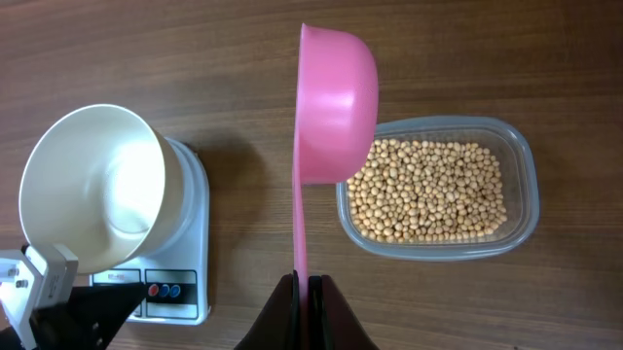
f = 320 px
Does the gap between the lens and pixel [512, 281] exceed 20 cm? Yes.
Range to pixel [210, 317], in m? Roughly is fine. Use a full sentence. The estimated depth of pixel [210, 317] from the camera is 0.36 m.
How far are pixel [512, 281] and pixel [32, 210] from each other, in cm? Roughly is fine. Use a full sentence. A string stretched from pixel [512, 281] to pixel [32, 210] would measure 49 cm.
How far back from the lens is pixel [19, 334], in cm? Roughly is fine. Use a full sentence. From where the picture was taken, pixel [19, 334] is about 25 cm away.
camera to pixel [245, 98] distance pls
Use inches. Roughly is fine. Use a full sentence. The z-distance from the camera to pixel [245, 98] is 16 in.
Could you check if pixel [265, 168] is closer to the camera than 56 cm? Yes.
